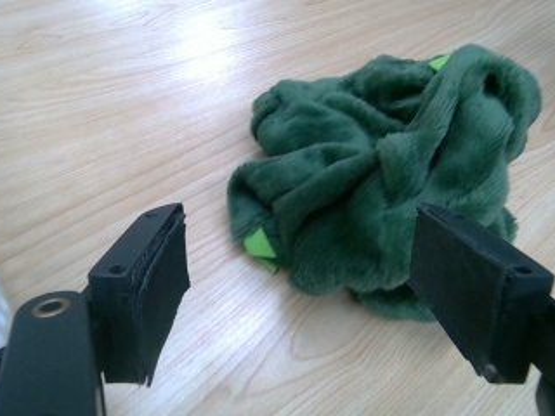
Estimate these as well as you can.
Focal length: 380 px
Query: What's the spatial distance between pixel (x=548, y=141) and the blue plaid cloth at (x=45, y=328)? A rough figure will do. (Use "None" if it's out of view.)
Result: None
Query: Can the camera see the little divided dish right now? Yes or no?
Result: No
Query: Need the camera-distance difference: pixel (x=156, y=85) minus pixel (x=106, y=149). A rough figure will do.
Result: About 37 mm
Query: How far does the cloth at (x=387, y=182) sit from pixel (x=235, y=354)? A rough figure will do. (Use "None" if it's out of view.)
Result: About 101 mm
Query: Straight-line distance, pixel (x=302, y=132) to pixel (x=548, y=252)? A rough figure will do.
Result: About 164 mm
